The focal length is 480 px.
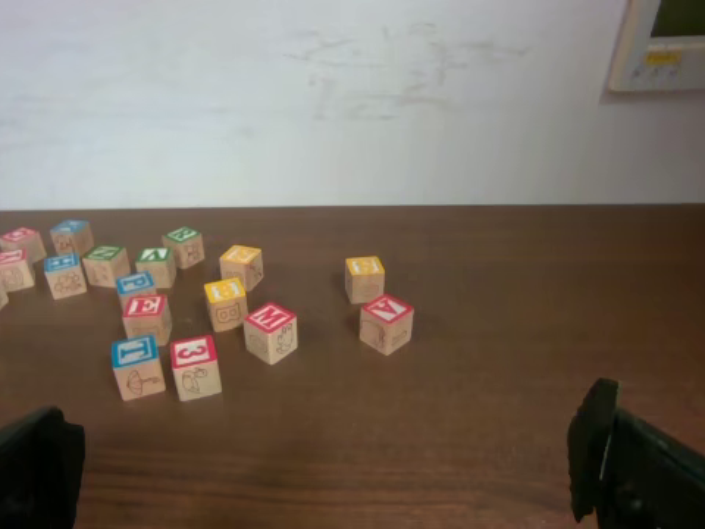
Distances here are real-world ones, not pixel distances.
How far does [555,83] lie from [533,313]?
299 mm

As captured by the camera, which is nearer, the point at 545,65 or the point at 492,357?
the point at 492,357

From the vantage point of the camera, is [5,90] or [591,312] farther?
[5,90]

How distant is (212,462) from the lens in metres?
0.281

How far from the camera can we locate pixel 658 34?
0.548m

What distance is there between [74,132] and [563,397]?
59.1cm

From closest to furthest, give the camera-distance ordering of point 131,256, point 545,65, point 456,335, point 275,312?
point 275,312 → point 456,335 → point 131,256 → point 545,65

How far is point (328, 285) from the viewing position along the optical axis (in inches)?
18.05

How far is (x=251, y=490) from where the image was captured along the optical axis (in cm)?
26.8

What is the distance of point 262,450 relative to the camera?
0.958ft

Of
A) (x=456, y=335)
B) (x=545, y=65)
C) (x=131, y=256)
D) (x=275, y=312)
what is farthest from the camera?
(x=545, y=65)

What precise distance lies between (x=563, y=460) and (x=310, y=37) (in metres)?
0.466

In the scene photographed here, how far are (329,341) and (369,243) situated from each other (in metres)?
0.178

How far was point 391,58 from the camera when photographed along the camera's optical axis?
21.40 inches

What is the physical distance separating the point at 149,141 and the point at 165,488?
1.440 ft

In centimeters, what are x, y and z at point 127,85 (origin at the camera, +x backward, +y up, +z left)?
(-53.3, 21.0, 26.5)

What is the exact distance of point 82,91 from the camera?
1.743 feet

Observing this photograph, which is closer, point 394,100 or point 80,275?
point 80,275

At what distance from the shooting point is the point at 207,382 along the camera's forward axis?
32.5 centimetres

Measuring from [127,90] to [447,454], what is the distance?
0.515 meters

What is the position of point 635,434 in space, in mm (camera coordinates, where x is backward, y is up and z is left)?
(-84, -28, -46)

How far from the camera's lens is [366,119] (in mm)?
576

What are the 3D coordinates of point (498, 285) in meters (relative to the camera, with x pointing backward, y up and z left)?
(-0.468, -0.020, -0.137)
